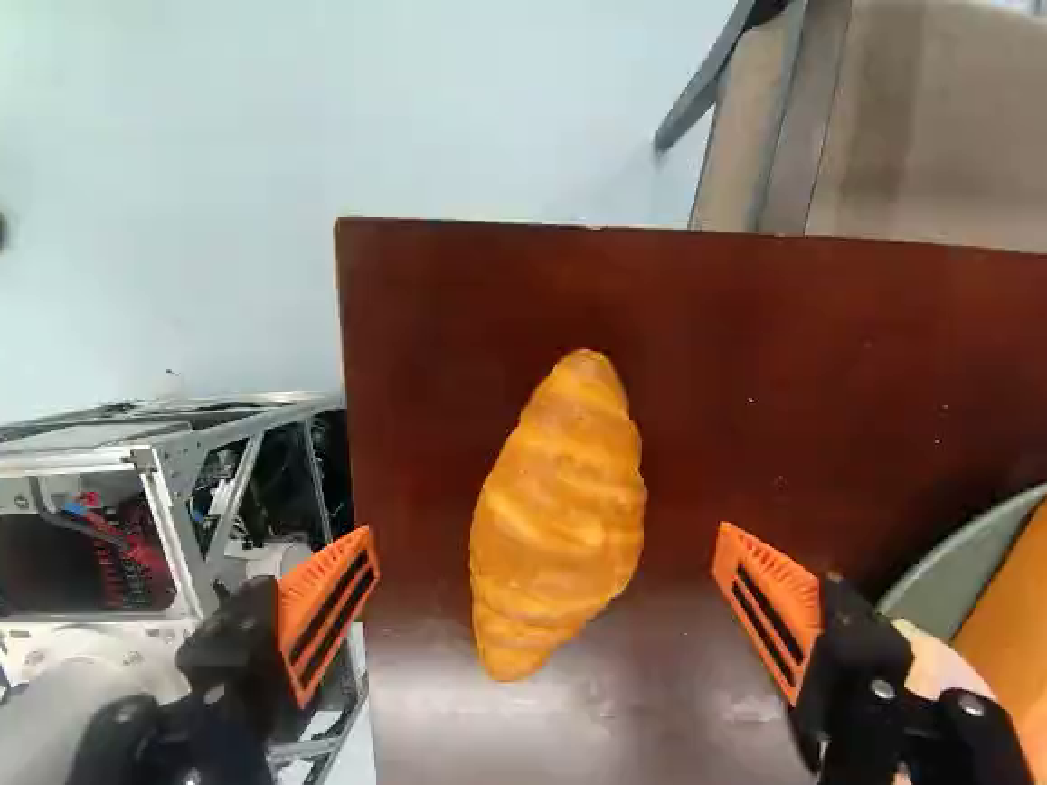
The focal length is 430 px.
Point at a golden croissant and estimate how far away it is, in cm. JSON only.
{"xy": [557, 523], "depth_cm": 15.2}
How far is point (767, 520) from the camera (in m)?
0.199
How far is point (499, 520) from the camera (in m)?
0.158
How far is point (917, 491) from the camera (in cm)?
19.6
